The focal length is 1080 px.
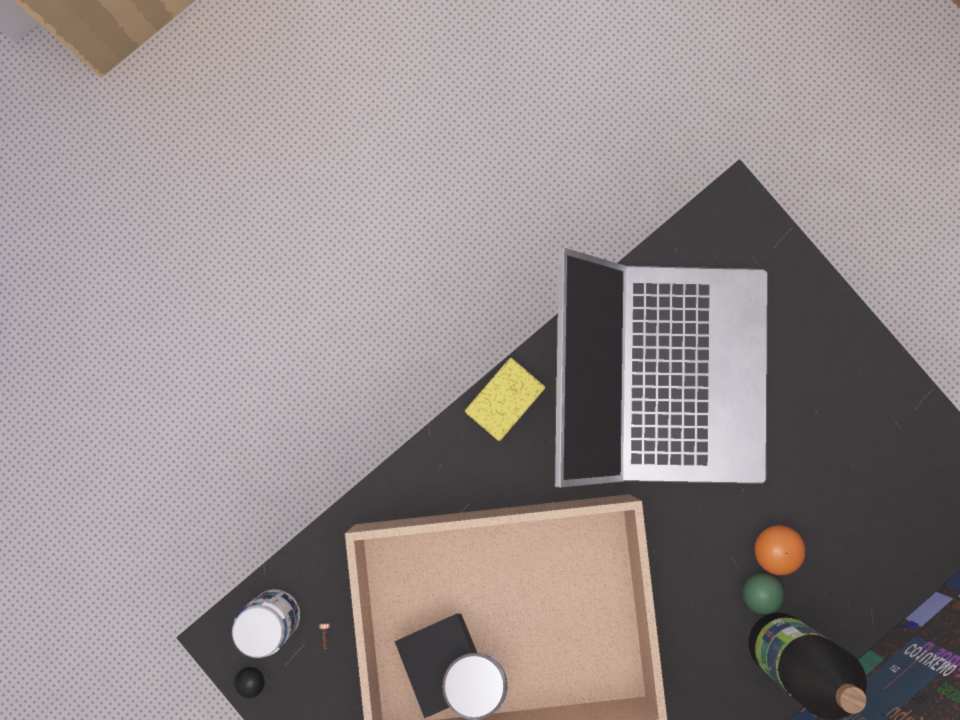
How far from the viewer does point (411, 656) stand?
4.898 ft

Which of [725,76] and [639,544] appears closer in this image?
[639,544]

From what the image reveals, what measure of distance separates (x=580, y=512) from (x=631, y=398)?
8.13 inches

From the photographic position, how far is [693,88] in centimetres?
226.5

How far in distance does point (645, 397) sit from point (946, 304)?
1.009m

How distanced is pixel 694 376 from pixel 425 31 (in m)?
1.088

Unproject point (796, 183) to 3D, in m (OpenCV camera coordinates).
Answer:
(0.660, -0.368, 2.256)

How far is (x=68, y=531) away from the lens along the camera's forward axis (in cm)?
221.8

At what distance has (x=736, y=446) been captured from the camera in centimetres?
156.4

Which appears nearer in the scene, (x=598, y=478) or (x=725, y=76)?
(x=598, y=478)

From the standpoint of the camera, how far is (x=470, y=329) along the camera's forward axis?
2240mm

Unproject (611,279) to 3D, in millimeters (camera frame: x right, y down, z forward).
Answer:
(186, -114, 1534)

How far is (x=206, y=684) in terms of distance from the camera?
2.203 meters

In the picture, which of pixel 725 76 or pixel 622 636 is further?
pixel 725 76

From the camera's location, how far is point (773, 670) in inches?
56.31

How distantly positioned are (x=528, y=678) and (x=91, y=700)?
1100mm

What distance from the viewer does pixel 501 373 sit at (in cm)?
154.8
